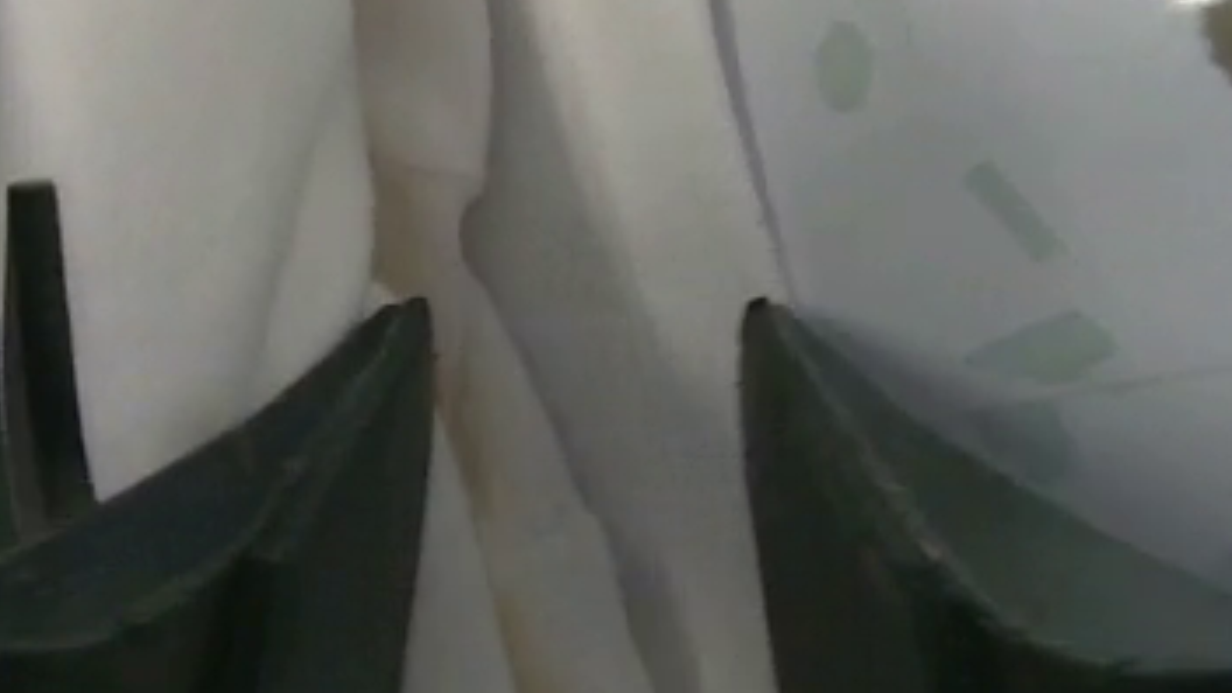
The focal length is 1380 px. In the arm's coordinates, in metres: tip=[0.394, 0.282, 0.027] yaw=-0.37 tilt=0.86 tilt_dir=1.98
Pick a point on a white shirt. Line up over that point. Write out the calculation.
White shirt: pixel (589, 502)
Where the gripper would land: (623, 318)
Gap right in the picture: about -0.005 m
Gap up in the picture: about -0.025 m
Picture right, in the arm's axes = (cos(yaw), sin(yaw)) = (cos(-0.37), sin(-0.37)) = (0.932, -0.362)
Picture up, in the arm's axes = (-sin(yaw), cos(yaw)) = (0.362, 0.932)
Move = gap right * picture right + gap up * picture up = -0.005 * (0.932, -0.362) + (-0.025) * (0.362, 0.932) = (-0.014, -0.021) m
Target = tip + move = (0.394, 0.282) + (-0.014, -0.021) = (0.380, 0.261) m
Length of the move = sqrt((-0.014)^2 + (-0.021)^2) = 0.025 m
Lined up before the move (within 0.02 m)? 0.025 >= 0.02, so no
